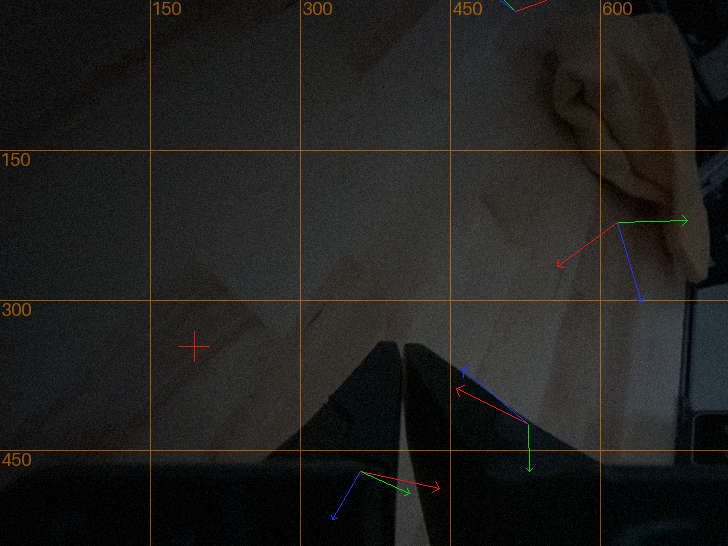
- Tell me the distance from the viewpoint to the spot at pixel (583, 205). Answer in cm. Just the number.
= 33.4
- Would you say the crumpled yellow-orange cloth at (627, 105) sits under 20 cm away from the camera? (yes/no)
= No
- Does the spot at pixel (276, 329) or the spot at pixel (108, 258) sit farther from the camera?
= spot at pixel (276, 329)
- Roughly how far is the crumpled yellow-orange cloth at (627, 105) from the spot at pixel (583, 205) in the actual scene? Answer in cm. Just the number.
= 7.8
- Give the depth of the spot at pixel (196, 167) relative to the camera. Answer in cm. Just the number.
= 16.3
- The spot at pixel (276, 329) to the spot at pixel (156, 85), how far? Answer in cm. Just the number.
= 9.1
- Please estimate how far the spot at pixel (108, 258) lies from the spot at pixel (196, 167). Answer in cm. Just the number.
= 4.3
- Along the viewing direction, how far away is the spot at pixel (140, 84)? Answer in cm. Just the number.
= 15.8
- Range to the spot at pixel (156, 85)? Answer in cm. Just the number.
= 16.2
